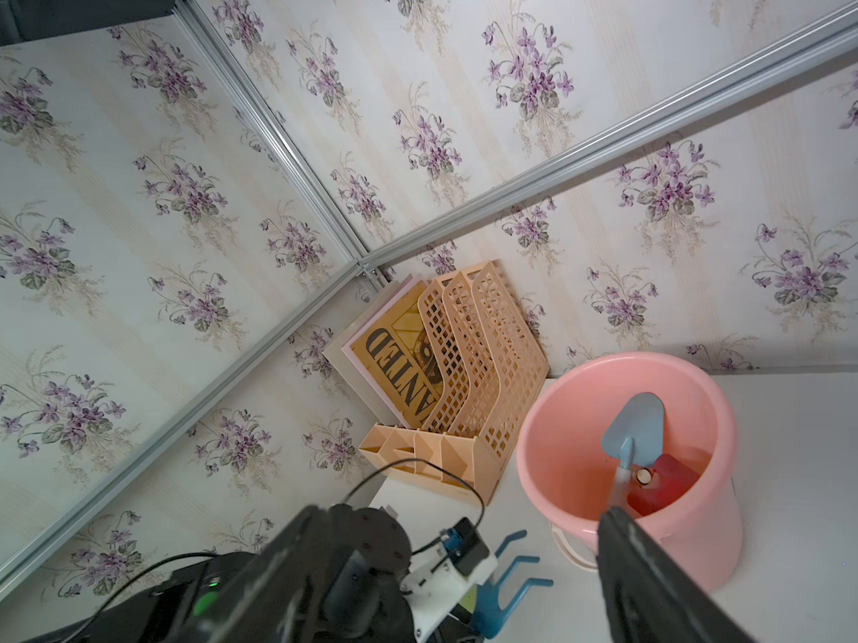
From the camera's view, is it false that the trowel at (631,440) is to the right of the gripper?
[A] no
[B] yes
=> A
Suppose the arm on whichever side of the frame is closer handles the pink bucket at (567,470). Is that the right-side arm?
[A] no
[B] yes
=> B
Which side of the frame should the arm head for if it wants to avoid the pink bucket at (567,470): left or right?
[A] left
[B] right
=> A
